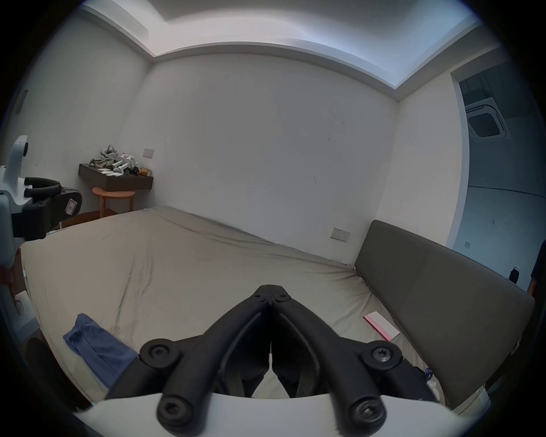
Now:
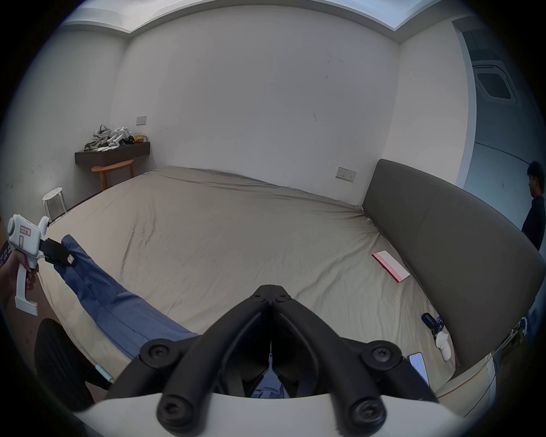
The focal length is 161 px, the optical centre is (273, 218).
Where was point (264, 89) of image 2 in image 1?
[269, 146]
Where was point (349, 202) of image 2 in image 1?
[342, 262]
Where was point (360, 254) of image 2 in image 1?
[351, 317]
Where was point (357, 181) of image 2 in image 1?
[351, 241]
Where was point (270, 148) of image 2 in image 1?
[269, 206]
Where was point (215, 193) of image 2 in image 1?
[213, 247]
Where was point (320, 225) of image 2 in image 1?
[313, 288]
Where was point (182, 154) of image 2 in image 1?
[183, 197]
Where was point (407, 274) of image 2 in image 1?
[397, 332]
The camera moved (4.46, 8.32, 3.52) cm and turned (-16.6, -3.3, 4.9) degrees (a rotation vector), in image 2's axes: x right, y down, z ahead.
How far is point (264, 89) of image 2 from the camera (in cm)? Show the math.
In image 1: (269, 146)
Lens distortion: too large to triangulate
Depth: about 103.5 cm
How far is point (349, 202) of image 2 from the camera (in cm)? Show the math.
In image 1: (342, 262)
Lens distortion: too large to triangulate
Depth: about 140.2 cm
